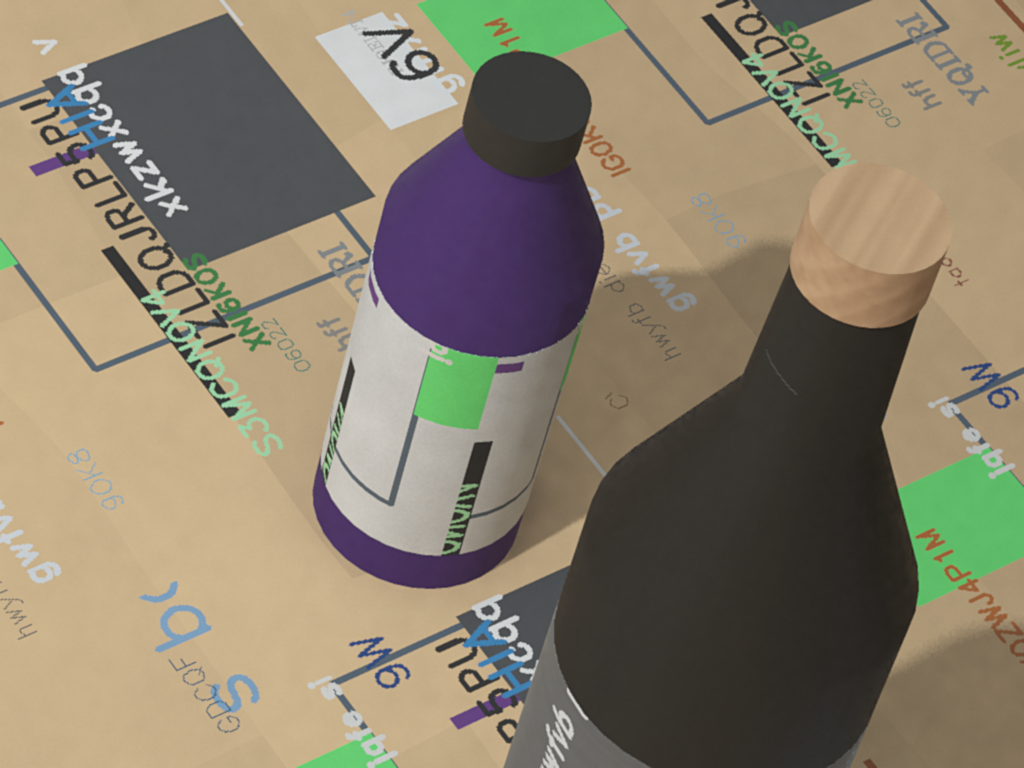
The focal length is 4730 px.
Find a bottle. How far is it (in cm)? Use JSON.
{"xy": [464, 334], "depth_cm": 118.3}
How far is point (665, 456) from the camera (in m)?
1.027
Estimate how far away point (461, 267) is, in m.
1.172
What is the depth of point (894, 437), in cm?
132.8
